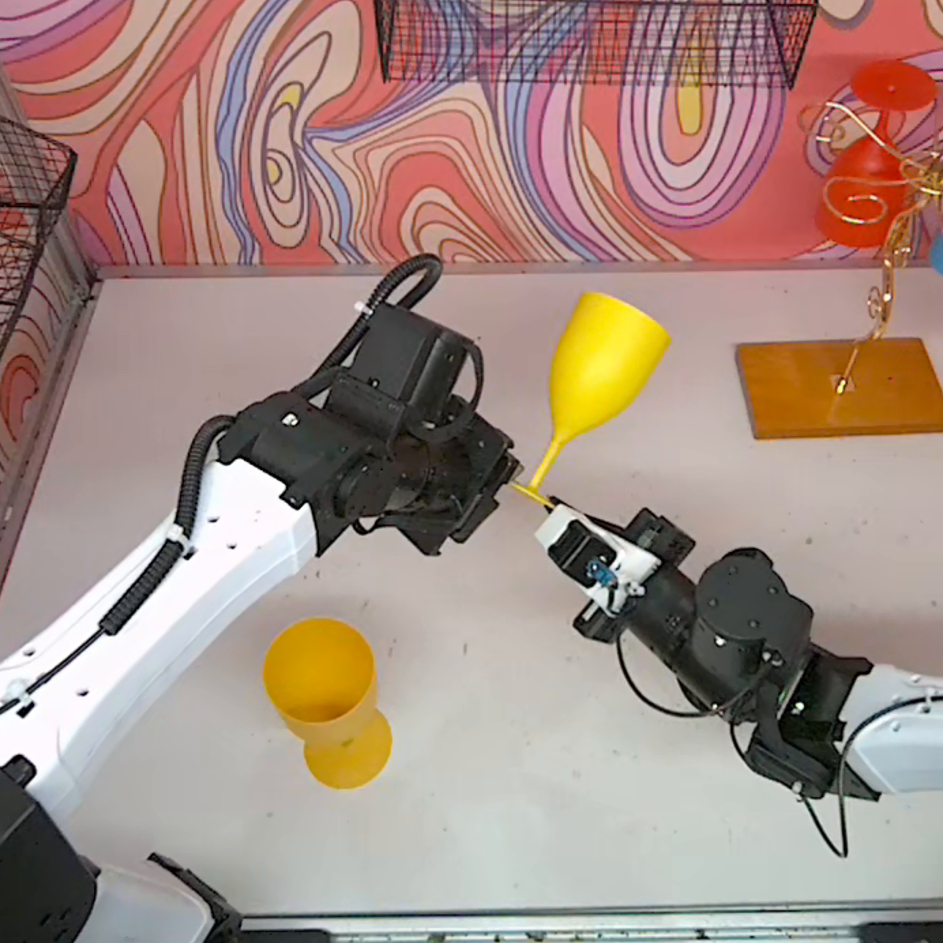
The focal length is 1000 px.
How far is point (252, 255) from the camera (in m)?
1.261
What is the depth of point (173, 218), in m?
1.216
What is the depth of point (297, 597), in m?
0.949
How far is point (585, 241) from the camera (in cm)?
126.5
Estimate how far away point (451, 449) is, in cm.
68.1
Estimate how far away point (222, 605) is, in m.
0.497
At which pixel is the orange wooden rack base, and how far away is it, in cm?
(852, 386), 110.6 cm
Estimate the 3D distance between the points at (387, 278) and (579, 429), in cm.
24.6
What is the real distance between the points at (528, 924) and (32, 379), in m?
0.813
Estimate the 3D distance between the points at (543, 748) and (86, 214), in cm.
82.2
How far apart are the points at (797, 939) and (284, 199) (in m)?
0.921
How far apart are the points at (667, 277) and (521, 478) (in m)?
0.554
